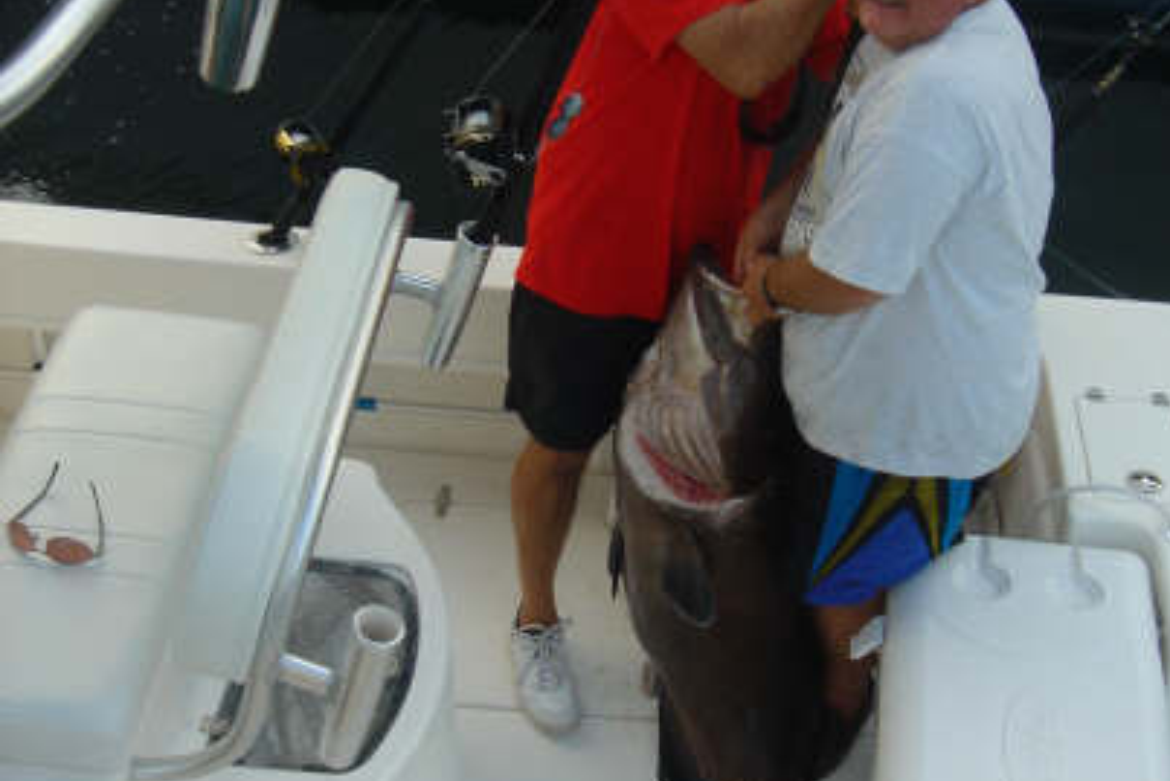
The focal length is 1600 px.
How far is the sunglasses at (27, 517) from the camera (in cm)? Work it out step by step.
Edge pixels: (57, 461), (57, 567)
Physical size ≈ 11.4 cm
Apparent size = 567 − 461 = 106 px
Distance from the camera = focal length × physical size ÷ apparent size = 1600 × 11.4 ÷ 106 = 172.1 cm
